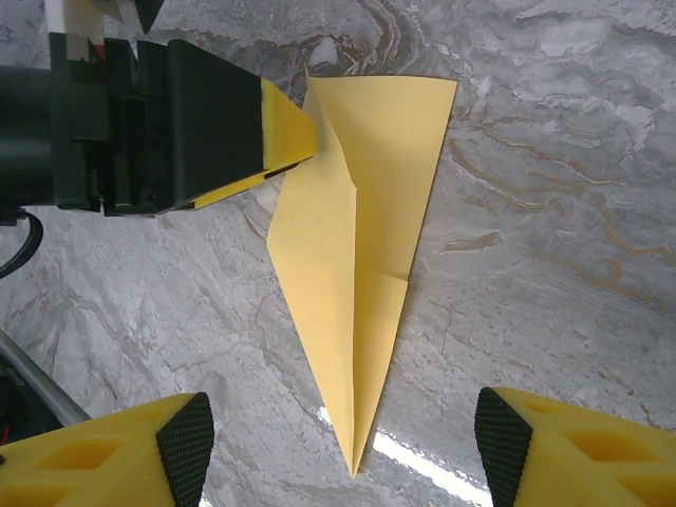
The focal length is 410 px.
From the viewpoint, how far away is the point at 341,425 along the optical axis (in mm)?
199

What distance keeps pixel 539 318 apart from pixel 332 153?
0.421ft

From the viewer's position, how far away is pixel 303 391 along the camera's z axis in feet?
0.709

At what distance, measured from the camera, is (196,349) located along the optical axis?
0.883ft

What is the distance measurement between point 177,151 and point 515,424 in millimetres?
138

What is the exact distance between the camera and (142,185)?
15.6cm

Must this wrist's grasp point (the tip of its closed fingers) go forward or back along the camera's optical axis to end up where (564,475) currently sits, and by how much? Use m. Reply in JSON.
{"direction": "back", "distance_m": 0.034}

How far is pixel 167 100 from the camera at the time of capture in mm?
154

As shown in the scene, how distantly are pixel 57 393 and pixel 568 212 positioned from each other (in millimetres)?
428

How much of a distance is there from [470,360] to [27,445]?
14.8 centimetres

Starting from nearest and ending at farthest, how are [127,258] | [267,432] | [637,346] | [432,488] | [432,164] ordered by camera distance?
1. [637,346]
2. [432,488]
3. [432,164]
4. [267,432]
5. [127,258]

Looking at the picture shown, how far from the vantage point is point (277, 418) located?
0.223 metres

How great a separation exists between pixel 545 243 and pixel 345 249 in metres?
0.090

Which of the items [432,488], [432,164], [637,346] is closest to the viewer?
[637,346]

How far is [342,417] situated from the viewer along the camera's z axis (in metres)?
0.199

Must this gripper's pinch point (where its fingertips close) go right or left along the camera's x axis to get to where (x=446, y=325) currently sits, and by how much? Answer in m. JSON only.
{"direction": "right", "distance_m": 0.045}

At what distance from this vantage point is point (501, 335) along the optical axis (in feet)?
0.544

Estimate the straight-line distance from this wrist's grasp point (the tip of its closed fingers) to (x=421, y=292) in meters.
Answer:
0.103

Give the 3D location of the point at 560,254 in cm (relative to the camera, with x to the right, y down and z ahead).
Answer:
(8.5, 0.0, 15.8)

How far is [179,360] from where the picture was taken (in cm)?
27.8

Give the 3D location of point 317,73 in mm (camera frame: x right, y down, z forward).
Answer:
(-13, -108, 246)

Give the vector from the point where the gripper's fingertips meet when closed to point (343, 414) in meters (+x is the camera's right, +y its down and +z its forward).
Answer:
(0.001, 0.042, 0.105)

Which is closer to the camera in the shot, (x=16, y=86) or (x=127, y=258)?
(x=16, y=86)

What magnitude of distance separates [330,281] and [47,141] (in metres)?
0.135

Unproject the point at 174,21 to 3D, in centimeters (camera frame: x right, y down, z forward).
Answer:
(-14.1, -19.9, 35.0)

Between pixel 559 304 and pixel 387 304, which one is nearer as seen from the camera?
pixel 559 304

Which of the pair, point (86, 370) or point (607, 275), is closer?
point (607, 275)
